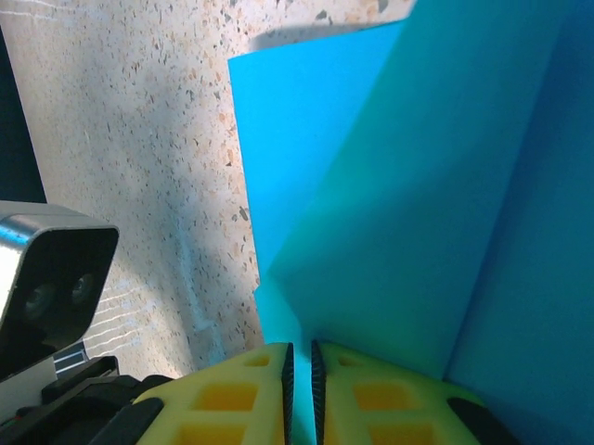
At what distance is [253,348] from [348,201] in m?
0.076

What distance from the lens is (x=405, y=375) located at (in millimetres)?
71

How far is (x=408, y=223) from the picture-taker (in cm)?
6.6

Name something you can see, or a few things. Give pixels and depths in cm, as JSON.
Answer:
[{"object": "paper", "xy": [390, 185], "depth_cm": 6.7}]

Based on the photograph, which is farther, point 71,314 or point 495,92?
point 71,314

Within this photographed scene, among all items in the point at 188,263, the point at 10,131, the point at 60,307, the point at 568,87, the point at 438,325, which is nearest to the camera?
the point at 568,87

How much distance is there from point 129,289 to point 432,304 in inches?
9.17

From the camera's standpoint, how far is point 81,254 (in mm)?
111

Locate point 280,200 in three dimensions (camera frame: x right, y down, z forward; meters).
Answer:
(-0.004, -0.006, 0.092)

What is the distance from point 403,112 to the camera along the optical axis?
0.062 m

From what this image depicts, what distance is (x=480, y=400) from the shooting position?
0.062 meters

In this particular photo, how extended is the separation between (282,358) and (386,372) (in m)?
0.022

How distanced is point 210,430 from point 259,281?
0.196 ft

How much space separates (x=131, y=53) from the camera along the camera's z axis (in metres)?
0.153

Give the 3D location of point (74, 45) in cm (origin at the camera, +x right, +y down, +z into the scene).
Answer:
(-13.7, -11.1, 22.0)

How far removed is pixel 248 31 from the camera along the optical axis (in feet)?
0.300

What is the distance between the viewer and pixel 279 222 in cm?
9.5

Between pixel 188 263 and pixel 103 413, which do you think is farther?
pixel 188 263
